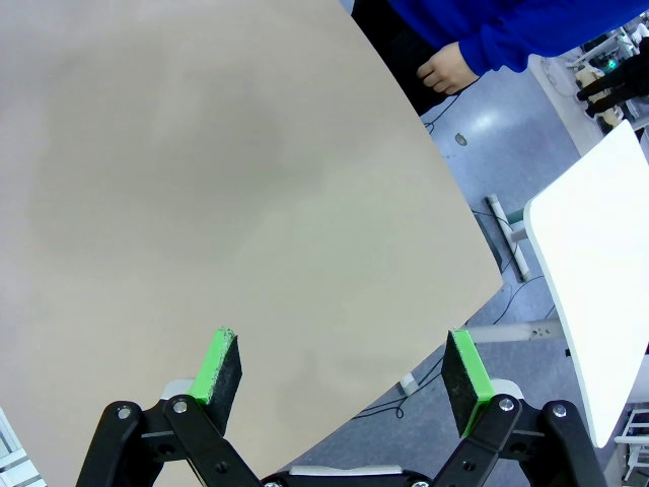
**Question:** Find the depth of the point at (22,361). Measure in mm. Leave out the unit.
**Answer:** 238

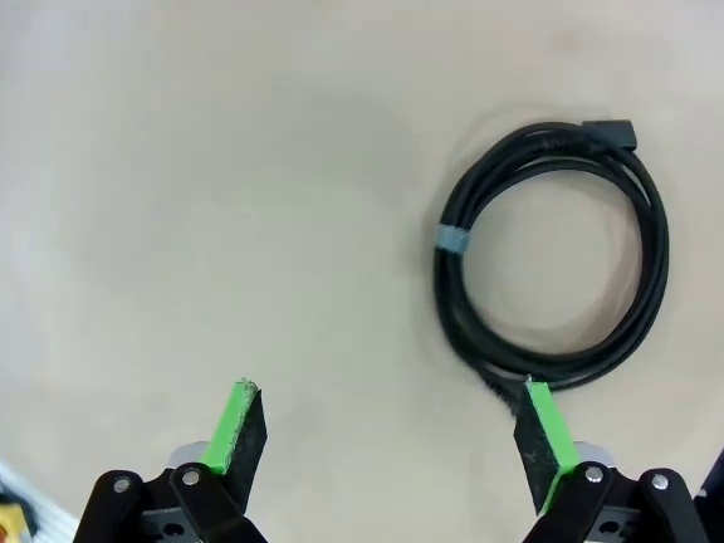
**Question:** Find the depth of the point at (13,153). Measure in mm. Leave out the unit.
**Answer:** 272

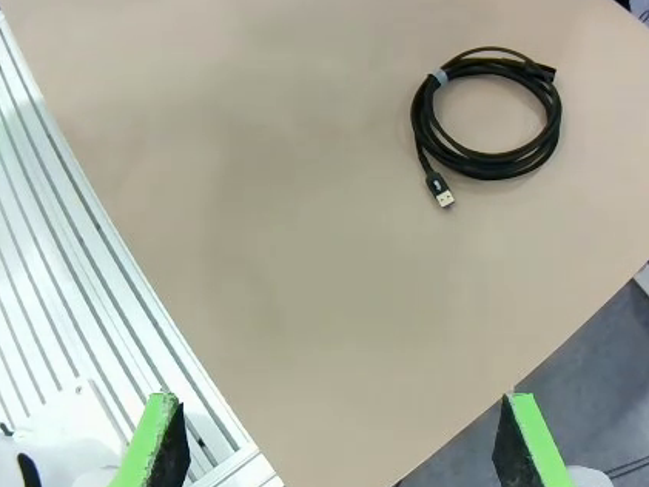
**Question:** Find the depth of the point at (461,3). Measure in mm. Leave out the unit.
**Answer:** 576

